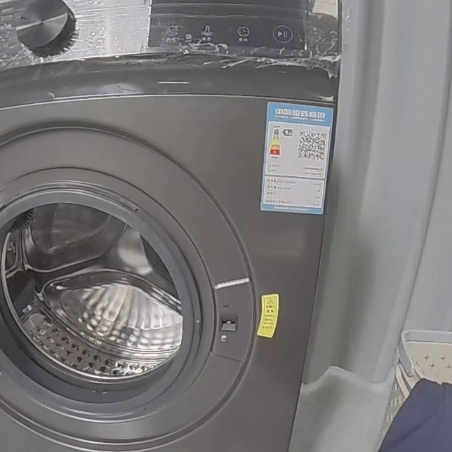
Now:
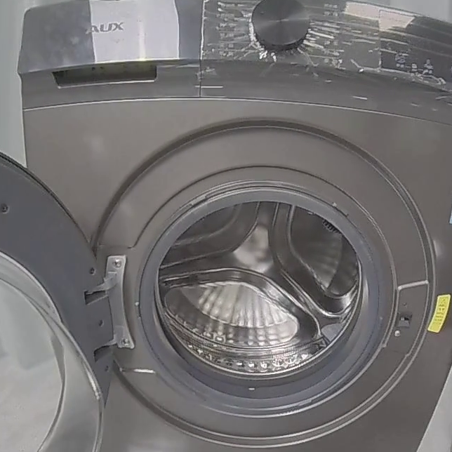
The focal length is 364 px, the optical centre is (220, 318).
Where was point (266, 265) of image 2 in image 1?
[149, 266]
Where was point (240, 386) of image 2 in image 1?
[90, 389]
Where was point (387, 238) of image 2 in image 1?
[190, 232]
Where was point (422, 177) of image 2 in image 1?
[216, 160]
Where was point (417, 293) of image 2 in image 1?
[238, 292]
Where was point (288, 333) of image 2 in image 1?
[173, 335]
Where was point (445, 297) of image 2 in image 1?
[272, 296]
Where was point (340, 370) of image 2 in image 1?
[168, 377]
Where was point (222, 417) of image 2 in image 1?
[66, 420]
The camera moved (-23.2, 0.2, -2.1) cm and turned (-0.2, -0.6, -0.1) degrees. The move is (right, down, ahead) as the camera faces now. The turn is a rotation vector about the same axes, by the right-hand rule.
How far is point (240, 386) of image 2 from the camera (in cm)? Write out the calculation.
In image 1: (90, 389)
Lens distortion: too large to triangulate
Estimated depth ≈ 56.6 cm
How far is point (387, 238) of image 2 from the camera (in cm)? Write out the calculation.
In image 1: (190, 232)
Lens distortion: too large to triangulate
Estimated depth ≈ 41.4 cm
